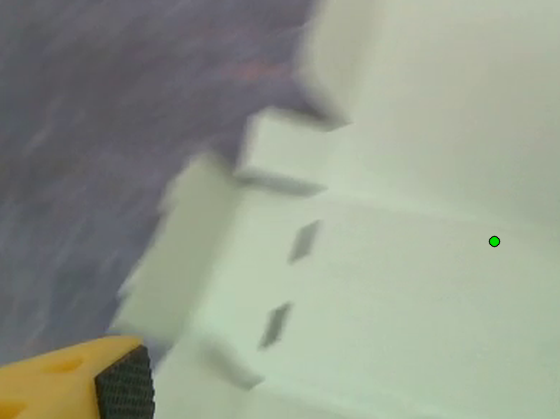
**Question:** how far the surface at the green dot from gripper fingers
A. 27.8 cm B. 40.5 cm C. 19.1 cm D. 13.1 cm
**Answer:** C. 19.1 cm

